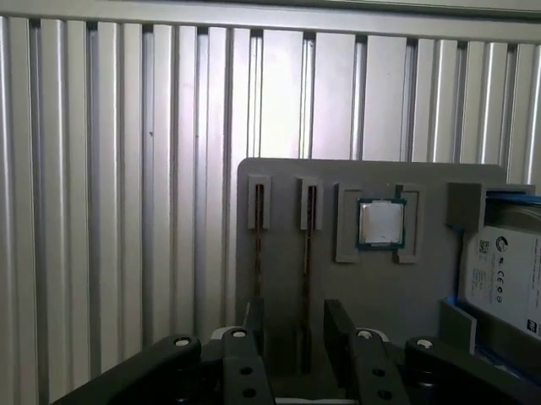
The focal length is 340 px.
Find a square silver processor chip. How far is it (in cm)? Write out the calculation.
Location: (380, 215)
Endpoints: (381, 200), (381, 245)
Apparent size = 245 - 200 = 45 px
Physical size: about 3.3 cm
Distance = focal length * physical size / apparent size = 340 * 3.3 / 45 = 24.9 cm
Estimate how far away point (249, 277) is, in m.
0.249
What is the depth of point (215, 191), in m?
0.253
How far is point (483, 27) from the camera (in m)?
0.252
